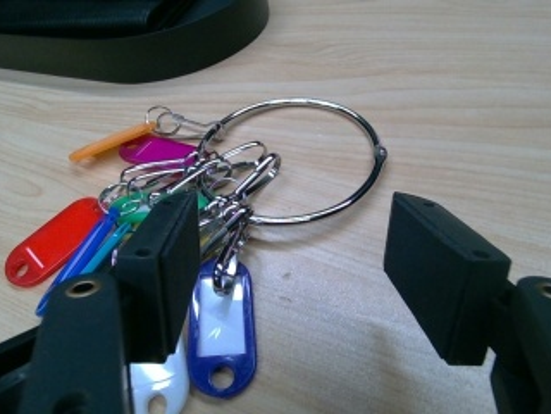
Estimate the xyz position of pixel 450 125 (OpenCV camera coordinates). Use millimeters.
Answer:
(81, -38, 176)

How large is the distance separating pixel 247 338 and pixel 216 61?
18.4 cm

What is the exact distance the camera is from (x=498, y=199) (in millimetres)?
146

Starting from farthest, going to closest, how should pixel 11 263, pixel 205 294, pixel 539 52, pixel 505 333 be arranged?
1. pixel 539 52
2. pixel 11 263
3. pixel 205 294
4. pixel 505 333

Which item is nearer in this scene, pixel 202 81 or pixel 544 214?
pixel 544 214

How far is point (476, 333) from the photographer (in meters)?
0.074

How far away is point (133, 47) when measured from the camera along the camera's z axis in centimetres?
21.9

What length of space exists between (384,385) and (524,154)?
11.5 centimetres

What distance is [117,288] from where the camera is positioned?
0.215 ft

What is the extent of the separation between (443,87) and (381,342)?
14.1 cm

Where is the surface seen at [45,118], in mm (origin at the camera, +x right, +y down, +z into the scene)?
(-143, -55, 227)

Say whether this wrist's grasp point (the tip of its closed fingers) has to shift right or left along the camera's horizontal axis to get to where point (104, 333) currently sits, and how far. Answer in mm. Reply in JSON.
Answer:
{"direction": "left", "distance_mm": 30}

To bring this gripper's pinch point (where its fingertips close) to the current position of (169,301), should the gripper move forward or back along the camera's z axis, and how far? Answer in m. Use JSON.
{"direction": "back", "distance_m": 0.042}

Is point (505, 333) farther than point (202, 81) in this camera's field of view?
No

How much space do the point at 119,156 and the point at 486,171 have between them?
0.172m

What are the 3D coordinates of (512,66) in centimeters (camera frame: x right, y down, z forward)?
(12.4, -7.3, 19.9)

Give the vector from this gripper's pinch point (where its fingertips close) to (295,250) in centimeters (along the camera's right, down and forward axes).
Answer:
(0.2, 1.0, 2.9)

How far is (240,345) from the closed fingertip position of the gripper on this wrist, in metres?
0.041

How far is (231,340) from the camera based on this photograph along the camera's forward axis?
118mm

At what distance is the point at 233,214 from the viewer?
0.143 metres

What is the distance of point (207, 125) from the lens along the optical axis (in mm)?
196

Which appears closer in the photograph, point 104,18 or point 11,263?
point 11,263

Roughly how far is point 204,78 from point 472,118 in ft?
0.498

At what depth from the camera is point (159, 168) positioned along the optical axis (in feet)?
0.557

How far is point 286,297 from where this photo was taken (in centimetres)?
13.0

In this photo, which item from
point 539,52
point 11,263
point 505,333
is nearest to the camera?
point 505,333

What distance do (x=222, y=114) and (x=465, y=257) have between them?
0.527ft
